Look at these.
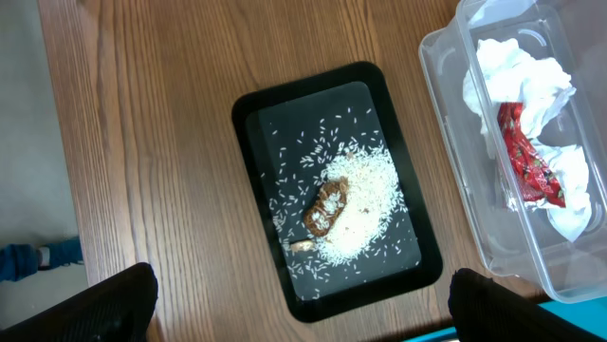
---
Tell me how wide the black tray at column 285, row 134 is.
199 millimeters
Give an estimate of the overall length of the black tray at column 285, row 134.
289 millimeters
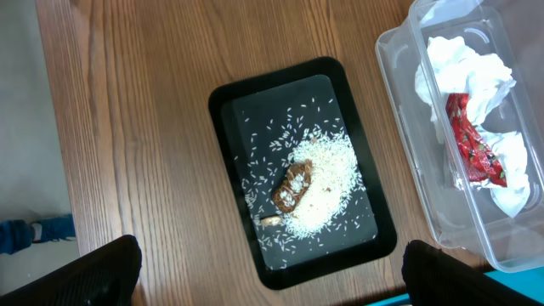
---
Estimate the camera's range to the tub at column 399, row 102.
400 millimeters
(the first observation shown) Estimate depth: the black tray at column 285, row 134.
395 millimeters
